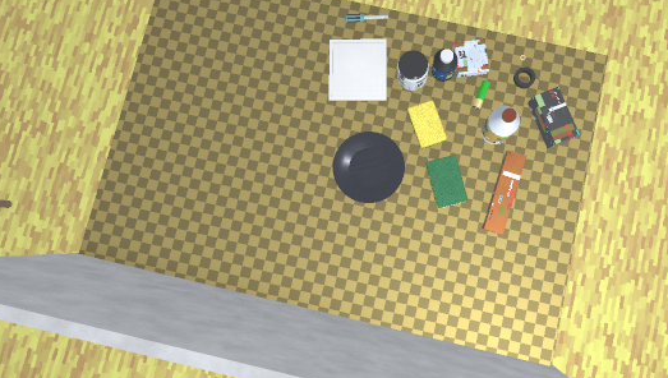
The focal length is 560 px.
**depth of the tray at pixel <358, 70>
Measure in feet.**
About 5 ft

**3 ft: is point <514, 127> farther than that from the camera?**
Yes

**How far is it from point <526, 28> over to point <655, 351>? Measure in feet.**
About 4 ft

